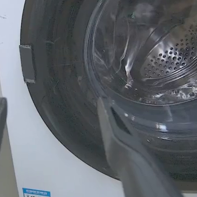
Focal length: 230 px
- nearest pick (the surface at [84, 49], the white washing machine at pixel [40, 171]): the surface at [84, 49]
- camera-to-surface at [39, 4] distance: 31cm
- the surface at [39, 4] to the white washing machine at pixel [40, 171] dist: 36cm
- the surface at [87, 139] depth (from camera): 41cm
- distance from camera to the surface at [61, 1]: 31cm
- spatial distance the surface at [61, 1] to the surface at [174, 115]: 29cm
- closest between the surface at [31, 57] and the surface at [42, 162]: the surface at [31, 57]
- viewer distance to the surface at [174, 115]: 46cm
